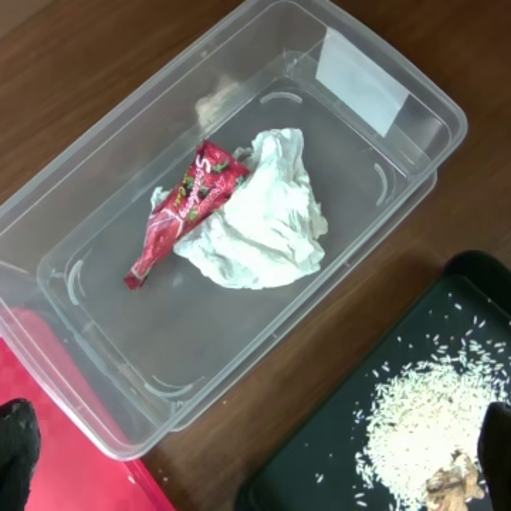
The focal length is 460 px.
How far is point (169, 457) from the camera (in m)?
0.362
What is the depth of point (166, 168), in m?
0.420
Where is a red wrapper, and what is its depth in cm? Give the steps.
Location: (216, 172)
Edge pixels: (129, 285), (228, 153)
Size in the image = sqrt((228 - 129)^2 + (285 - 153)^2) = 165 px
Actual size ≈ 13.6 cm
Distance from the camera = focal length * actual size / size in the image = 460 * 13.6 / 165 = 37.9 cm
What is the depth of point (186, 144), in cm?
42.0
